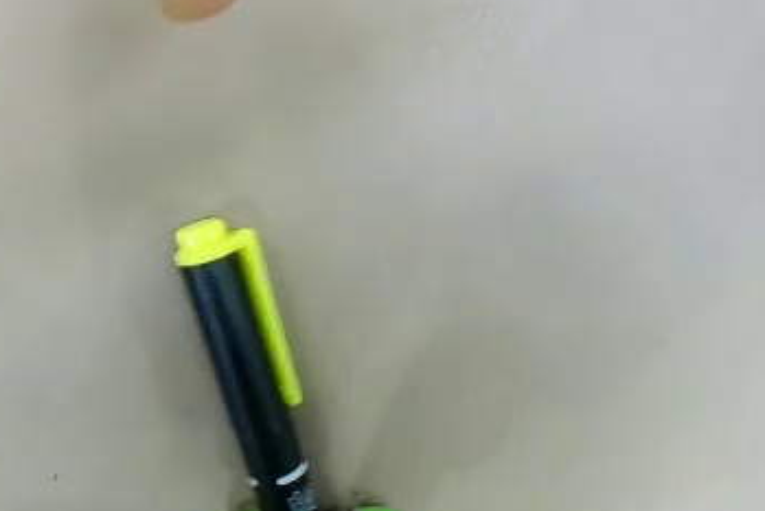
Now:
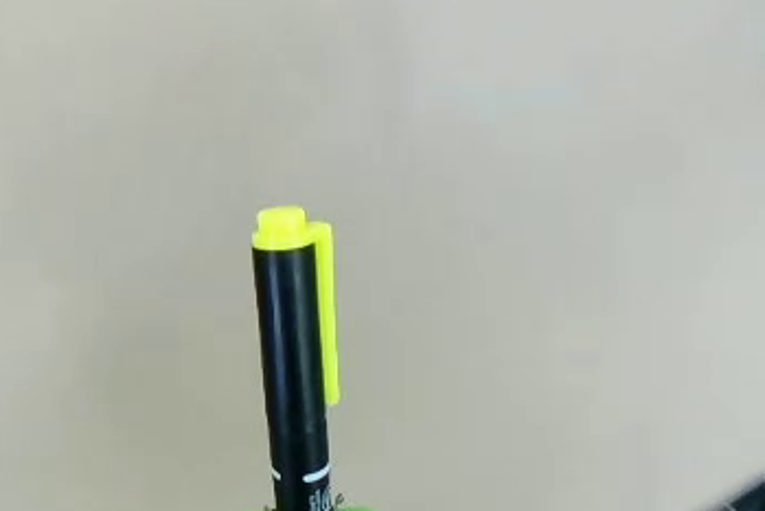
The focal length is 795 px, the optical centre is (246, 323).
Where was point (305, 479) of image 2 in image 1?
moved
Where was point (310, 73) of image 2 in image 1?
[436, 314]
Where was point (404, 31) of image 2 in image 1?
[619, 253]
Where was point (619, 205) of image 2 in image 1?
out of view
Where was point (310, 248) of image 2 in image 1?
moved
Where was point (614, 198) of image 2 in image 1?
out of view
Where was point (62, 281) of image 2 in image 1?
out of view
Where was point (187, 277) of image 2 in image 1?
out of view
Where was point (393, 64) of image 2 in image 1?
[588, 311]
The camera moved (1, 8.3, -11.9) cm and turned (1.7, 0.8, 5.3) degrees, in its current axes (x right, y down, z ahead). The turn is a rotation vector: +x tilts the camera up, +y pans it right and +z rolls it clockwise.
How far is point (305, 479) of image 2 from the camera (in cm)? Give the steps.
Same point in image 1: it moved, so can't triangulate
Estimated depth ~ 13.2 cm
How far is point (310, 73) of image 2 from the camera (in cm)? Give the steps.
Same point in image 1: (436, 314)
Lens distortion: too large to triangulate
Estimated depth ~ 25.5 cm
